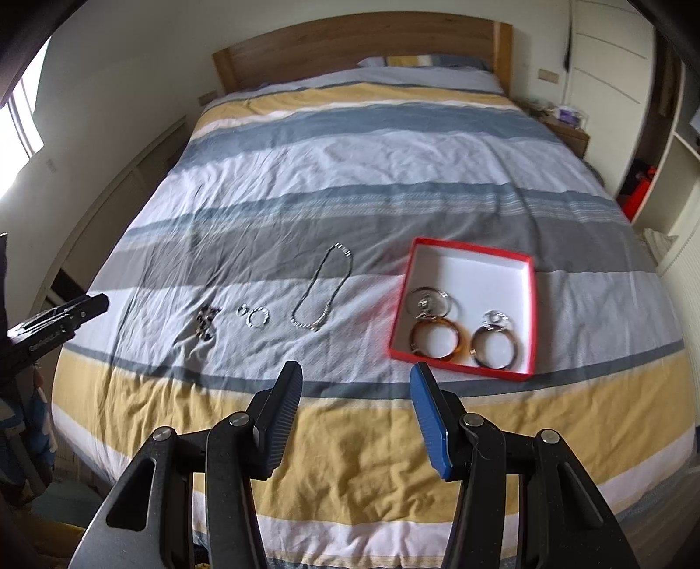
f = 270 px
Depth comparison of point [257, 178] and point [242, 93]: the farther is point [242, 93].
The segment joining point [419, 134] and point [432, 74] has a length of 27.8 inches.
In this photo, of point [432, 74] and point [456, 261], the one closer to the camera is point [456, 261].
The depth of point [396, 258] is 18.2 inches.
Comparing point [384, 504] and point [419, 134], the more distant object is point [419, 134].
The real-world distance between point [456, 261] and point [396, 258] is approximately 4.2 inches.
